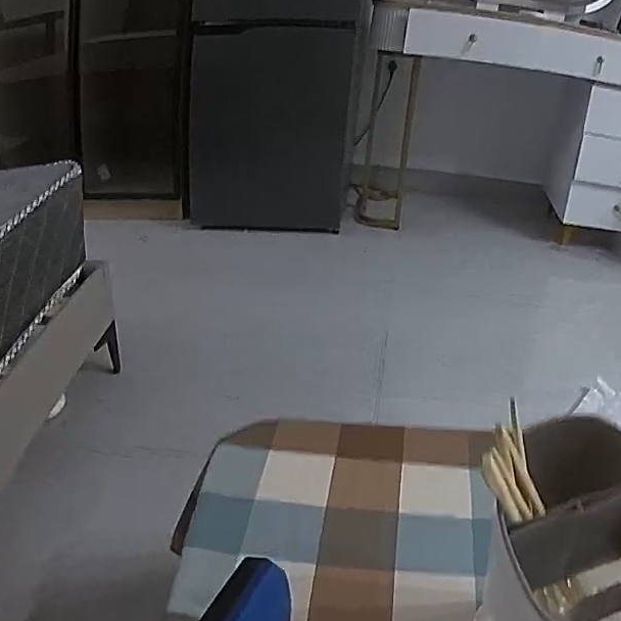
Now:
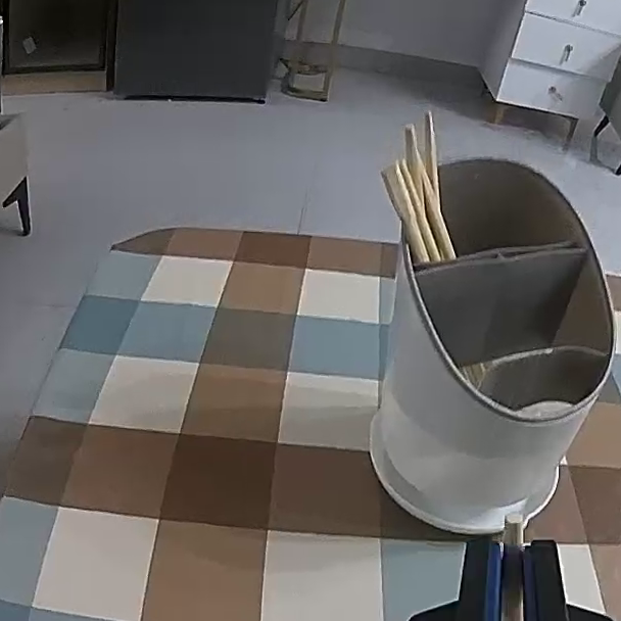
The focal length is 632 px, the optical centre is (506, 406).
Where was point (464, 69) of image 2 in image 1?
[528, 188]
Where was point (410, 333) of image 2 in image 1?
[504, 574]
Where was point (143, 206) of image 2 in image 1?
[229, 347]
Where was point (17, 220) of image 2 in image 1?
[108, 360]
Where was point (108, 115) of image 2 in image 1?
[187, 248]
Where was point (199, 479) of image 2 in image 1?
out of view
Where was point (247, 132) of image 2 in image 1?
[324, 266]
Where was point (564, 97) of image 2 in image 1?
out of view
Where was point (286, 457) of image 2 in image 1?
out of view
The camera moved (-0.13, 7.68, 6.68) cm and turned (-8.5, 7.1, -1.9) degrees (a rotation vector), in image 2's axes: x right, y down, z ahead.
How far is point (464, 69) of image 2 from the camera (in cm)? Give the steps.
Match in image 1: (528, 188)
Lens distortion: too large to triangulate
Estimated depth ≈ 212.5 cm
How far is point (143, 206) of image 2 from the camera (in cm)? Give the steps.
Match in image 1: (229, 347)
Lens distortion: too large to triangulate
Estimated depth ≈ 108.5 cm
